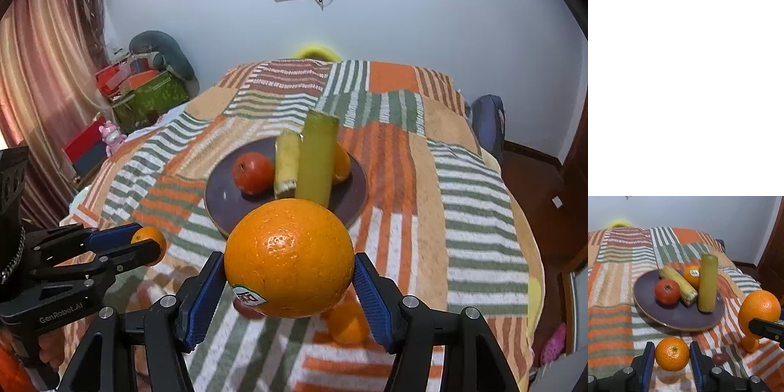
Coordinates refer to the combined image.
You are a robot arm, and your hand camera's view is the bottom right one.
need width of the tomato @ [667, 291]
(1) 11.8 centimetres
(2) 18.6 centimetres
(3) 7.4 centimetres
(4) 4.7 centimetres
(4) 4.7 centimetres
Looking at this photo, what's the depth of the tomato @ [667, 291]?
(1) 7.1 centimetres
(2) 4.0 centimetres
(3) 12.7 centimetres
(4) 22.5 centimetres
(4) 22.5 centimetres
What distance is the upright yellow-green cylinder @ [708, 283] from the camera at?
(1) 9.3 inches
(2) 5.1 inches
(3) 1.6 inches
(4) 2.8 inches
(1) 9.3 inches
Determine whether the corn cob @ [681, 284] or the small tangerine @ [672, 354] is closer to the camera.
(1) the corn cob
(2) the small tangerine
(2) the small tangerine
